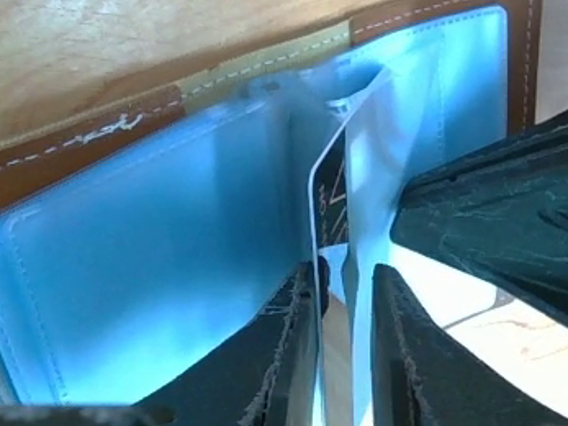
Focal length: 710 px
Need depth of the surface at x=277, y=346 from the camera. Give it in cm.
Roughly 9.8 centimeters from the viewpoint.

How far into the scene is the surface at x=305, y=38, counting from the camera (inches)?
I'd say 5.8 inches.

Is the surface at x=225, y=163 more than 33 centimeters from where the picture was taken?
No

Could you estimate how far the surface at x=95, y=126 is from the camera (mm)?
The surface at x=95, y=126 sits about 129 millimeters away.

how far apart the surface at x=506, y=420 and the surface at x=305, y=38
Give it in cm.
I get 9.7 centimeters.

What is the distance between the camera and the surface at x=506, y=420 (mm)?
71 millimeters from the camera.

